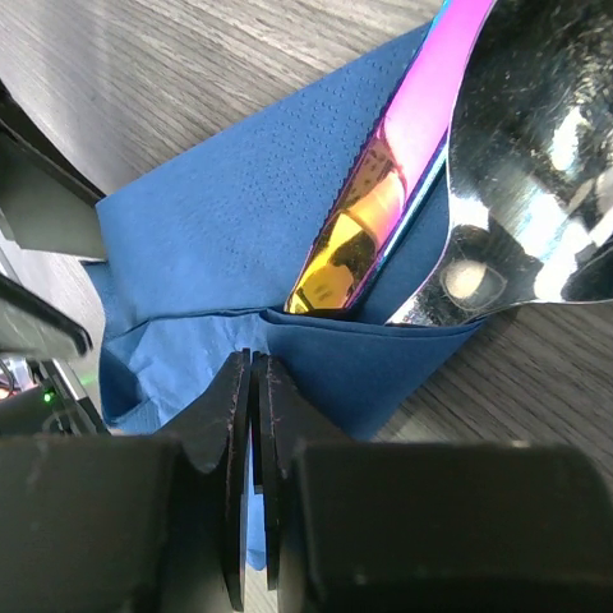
> How far am I from the spoon at pixel (561, 160), measured at the fingertips in centimetres?
9.9
